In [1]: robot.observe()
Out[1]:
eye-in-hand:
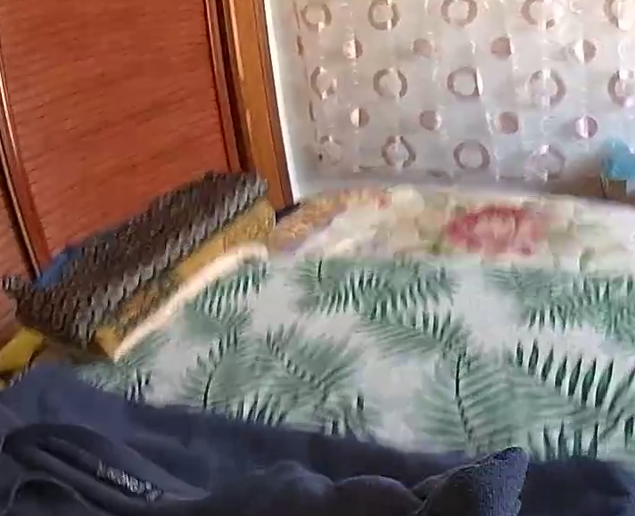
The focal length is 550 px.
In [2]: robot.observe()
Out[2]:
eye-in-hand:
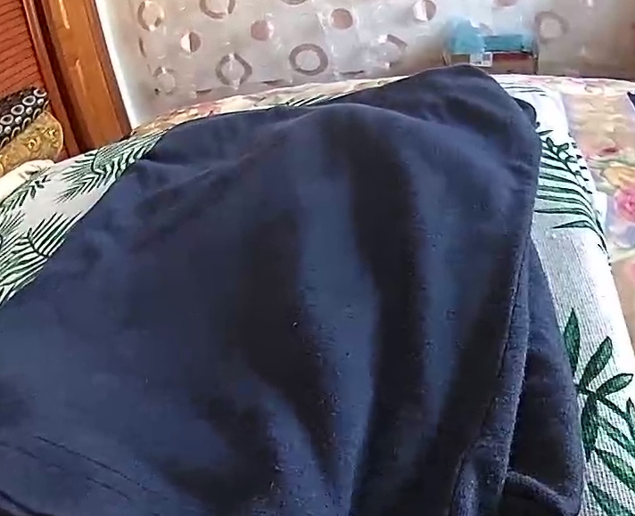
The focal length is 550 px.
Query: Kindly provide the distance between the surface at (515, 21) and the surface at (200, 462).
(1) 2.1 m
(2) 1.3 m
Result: (1) 2.1 m
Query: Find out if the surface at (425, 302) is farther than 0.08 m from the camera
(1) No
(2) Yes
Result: (2) Yes
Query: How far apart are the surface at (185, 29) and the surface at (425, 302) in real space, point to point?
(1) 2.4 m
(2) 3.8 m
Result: (1) 2.4 m
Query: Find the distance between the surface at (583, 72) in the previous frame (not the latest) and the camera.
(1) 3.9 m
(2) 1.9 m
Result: (2) 1.9 m
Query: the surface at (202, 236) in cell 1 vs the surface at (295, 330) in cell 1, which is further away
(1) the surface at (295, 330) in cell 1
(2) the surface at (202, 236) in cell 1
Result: (2) the surface at (202, 236) in cell 1
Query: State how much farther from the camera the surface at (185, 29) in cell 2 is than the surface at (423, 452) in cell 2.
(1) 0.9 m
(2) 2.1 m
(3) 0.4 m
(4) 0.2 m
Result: (2) 2.1 m
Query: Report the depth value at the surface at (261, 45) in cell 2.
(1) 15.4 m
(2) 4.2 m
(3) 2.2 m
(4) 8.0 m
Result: (3) 2.2 m
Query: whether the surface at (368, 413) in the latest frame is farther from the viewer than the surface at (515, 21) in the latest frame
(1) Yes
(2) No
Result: (2) No
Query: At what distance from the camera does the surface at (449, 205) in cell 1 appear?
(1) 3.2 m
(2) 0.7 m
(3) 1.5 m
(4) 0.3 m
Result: (3) 1.5 m
